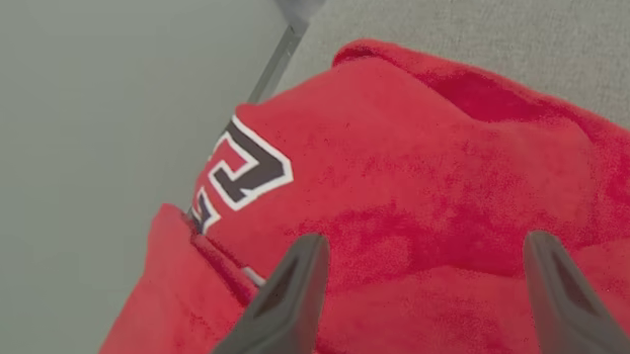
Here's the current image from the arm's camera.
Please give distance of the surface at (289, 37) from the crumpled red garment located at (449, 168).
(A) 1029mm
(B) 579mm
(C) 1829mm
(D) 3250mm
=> B
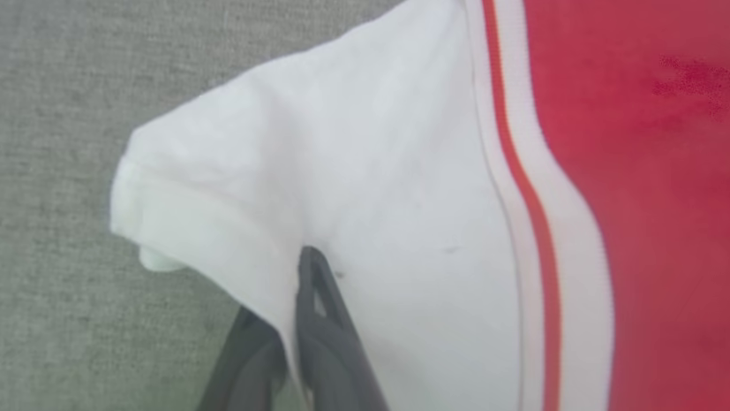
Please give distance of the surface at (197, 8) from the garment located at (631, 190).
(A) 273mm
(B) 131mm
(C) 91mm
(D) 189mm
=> B
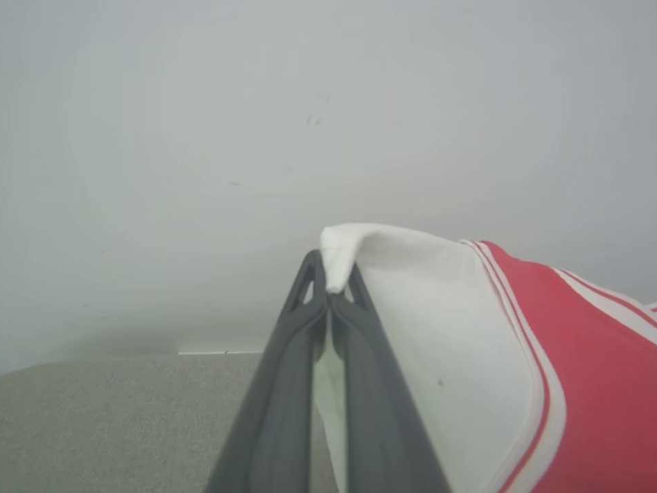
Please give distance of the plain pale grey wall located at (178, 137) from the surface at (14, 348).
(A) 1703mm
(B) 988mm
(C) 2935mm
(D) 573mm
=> D
